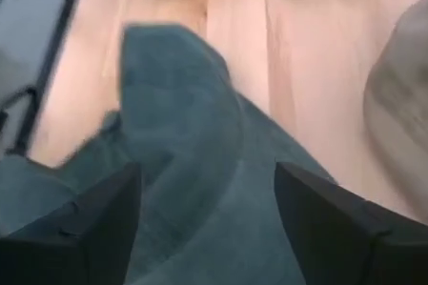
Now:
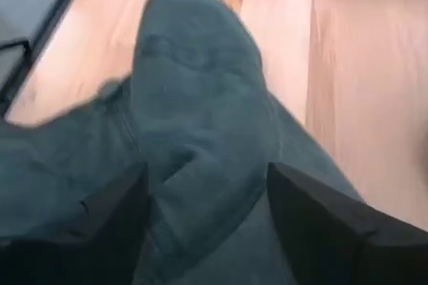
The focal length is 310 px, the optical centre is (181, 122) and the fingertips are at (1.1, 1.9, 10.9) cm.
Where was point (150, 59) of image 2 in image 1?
[131, 87]
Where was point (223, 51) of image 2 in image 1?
[189, 69]
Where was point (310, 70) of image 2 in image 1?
[270, 70]
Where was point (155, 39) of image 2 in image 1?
[133, 71]
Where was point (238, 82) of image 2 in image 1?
[204, 92]
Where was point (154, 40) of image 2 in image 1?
[133, 72]
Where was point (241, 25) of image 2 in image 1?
[204, 43]
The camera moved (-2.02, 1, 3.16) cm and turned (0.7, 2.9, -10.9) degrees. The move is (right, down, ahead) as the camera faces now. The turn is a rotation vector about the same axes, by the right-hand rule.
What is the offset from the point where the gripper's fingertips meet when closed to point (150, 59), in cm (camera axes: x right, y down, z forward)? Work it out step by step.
In image 1: (131, 87)
Lens distortion: small
Without the rotation = (131, 87) rotated by (-0.7, -2.9, 10.9) degrees = (122, 80)
Parallax in x = 122 - 150 = -28 px
Pixels from centre = 122 - 181 = -59 px
Depth = (focal length * move right - pixels from centre * move ahead) / parallax = (310 * (-2.02) - (-59) * 3.16) / (-28) = (-626.2 - (-186.44)) / (-28) = -439.76 / (-28) = 15.7 cm
Right of the camera = (x - centre x) * depth / focal length = (150 - 181) * 15.7 / 310 = -1.6 cm
Down from the camera = (y - centre y) * depth / focal length = (59 - 122) * 15.7 / 310 = -3.2 cm
From the fingertips = (right, down, depth) - fingertips = (-1.6, -3.2, 15.7) - (1.1, 1.9, 10.9) = (-2.7, -5.1, 4.8) cm
If I closed now, would that point be between the fingertips? no
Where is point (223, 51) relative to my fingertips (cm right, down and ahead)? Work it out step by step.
In image 1: (189, 69)
Lens distortion: small
Without the rotation = (189, 69) rotated by (-0.7, -2.9, 10.9) degrees = (183, 74)
Parallax in x = 183 - 223 = -40 px
Pixels from centre = 183 - 181 = 2 px
Depth = (focal length * move right - pixels from centre * move ahead) / parallax = (310 * (-2.02) - 2 * 3.16) / (-40) = (-626.2 - 6.32) / (-40) = -632.52 / (-40) = 15.8 cm
Right of the camera = (x - centre x) * depth / focal length = (223 - 181) * 15.8 / 310 = 2.1 cm
Down from the camera = (y - centre y) * depth / focal length = (51 - 122) * 15.8 / 310 = -3.6 cm
From the fingertips = (right, down, depth) - fingertips = (2.1, -3.6, 15.8) - (1.1, 1.9, 10.9) = (1.0, -5.5, 4.9) cm
If I closed now, would that point be between the fingertips? no
